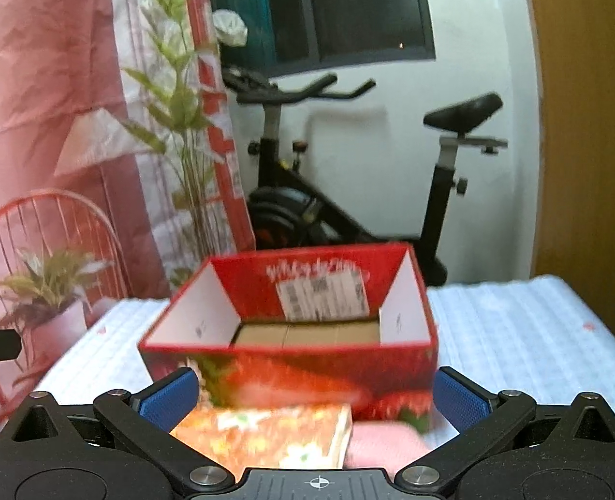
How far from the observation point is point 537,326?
0.461m

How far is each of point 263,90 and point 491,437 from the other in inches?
45.82

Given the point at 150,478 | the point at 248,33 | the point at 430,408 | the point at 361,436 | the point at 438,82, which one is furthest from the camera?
the point at 248,33

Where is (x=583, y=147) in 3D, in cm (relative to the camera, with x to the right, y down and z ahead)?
(53.5, -21.7, 53.4)

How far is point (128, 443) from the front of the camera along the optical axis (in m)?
0.062

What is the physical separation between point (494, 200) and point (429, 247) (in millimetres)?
382

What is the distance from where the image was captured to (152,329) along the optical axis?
1.241ft

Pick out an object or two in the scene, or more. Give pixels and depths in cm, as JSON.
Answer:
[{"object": "wooden panel", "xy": [589, 140], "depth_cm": 52.3}, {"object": "flat orange patterned pack", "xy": [264, 435], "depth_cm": 28.6}]

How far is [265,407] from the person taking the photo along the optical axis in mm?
345

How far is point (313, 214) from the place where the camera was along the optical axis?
120.6 centimetres

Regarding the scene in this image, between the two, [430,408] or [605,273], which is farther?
[605,273]

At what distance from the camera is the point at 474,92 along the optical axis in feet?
3.609

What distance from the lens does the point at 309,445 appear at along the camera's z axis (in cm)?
27.2

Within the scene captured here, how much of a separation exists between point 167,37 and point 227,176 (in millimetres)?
479

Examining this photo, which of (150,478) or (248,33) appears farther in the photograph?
(248,33)

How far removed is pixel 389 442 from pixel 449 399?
21.9cm

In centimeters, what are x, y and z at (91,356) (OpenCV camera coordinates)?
(-39.5, 18.3, 55.0)

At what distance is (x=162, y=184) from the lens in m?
0.873
